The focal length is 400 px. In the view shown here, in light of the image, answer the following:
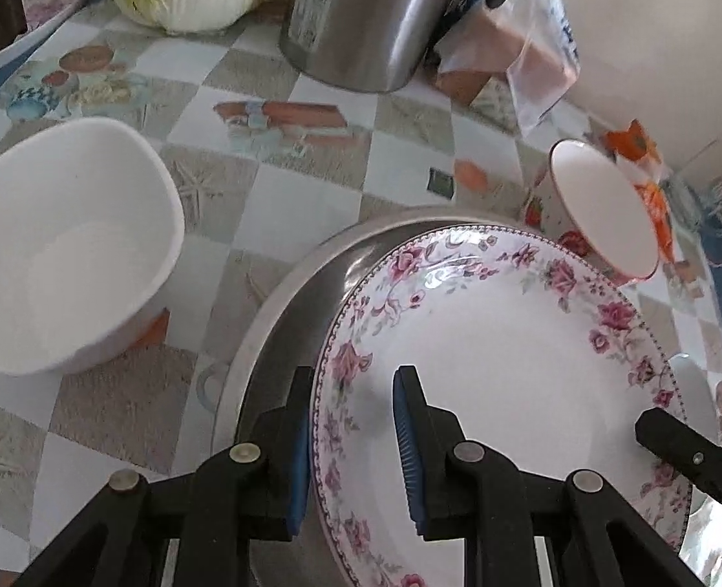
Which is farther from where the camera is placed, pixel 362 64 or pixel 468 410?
pixel 362 64

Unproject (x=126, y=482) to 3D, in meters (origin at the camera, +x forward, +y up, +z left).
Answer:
(0.063, -0.038, 0.046)

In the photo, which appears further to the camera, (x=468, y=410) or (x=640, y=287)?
(x=640, y=287)

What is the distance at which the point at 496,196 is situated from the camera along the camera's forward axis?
0.286 metres

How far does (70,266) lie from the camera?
17.1 centimetres

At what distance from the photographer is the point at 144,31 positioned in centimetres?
25.7

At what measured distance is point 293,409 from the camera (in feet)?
0.316

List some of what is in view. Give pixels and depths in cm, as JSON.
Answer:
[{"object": "glossy glazed floral plate", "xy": [497, 343], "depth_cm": 15.8}, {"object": "brushed-metal basin", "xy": [284, 298], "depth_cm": 14.4}, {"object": "matt white bowl", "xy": [57, 246], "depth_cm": 17.0}]

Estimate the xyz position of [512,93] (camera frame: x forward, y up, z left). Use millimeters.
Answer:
(287, 167, -130)

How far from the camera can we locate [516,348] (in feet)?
0.528

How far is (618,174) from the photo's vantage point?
260 mm

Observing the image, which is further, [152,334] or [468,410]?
[152,334]

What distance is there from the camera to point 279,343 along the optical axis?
138mm

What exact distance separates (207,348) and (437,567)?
0.141 meters

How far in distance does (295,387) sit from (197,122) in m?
0.211

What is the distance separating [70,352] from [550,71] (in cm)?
35.6

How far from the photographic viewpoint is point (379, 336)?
0.137 metres

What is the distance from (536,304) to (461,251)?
0.050 metres
